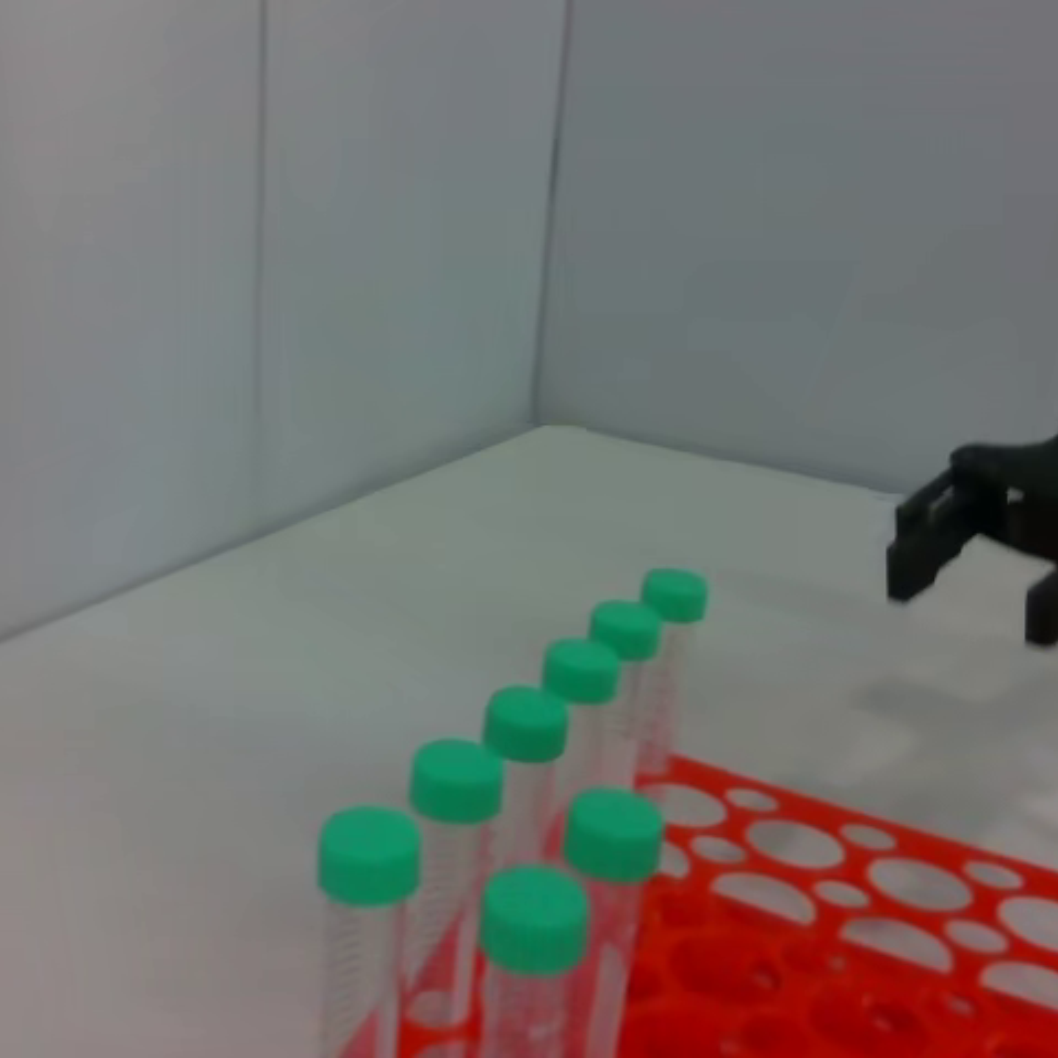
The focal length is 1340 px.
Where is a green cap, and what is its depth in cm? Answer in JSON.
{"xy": [536, 904], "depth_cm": 25.7}
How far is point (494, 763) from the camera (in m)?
0.308
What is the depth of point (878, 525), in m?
0.908
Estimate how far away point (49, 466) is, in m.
0.631
